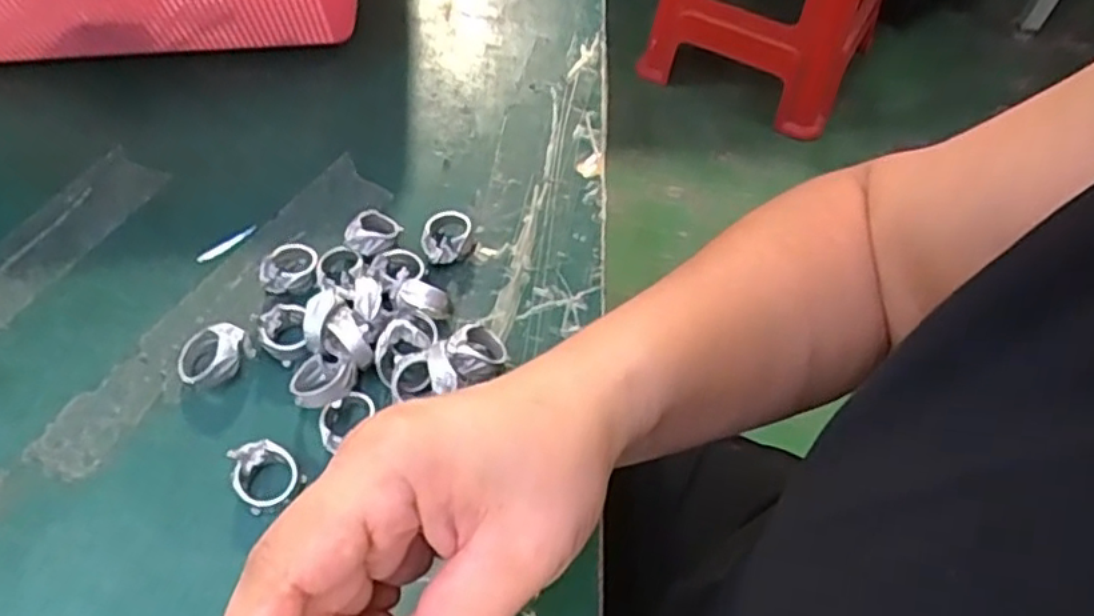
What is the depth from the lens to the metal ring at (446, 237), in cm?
38.6
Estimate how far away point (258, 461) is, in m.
0.311
